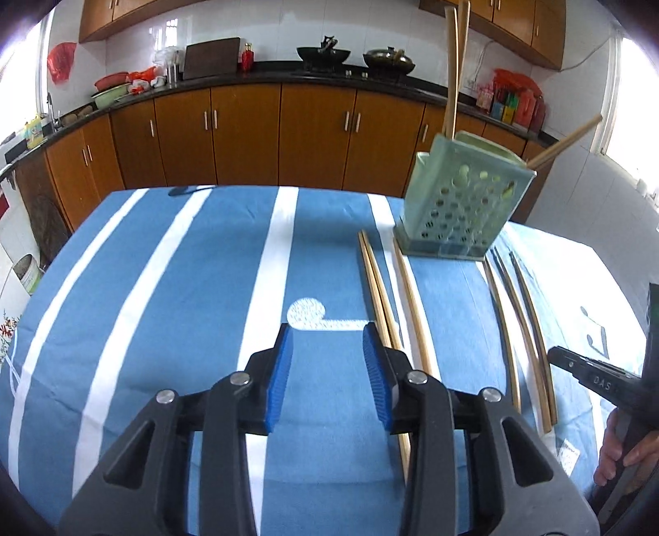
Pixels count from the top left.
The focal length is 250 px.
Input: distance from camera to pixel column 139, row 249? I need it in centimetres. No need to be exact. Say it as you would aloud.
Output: Twenty-four centimetres.
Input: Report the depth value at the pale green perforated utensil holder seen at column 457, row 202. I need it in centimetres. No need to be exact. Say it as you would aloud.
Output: Twenty-three centimetres.
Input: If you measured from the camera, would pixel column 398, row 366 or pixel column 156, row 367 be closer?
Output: Pixel column 398, row 366.
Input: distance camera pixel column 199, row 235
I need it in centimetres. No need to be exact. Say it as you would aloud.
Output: Twenty-seven centimetres.
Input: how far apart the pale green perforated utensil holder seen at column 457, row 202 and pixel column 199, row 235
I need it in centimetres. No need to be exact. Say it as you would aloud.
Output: Twenty-nine centimetres.
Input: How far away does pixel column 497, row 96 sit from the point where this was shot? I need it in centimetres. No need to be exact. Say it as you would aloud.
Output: One hundred twenty-eight centimetres.
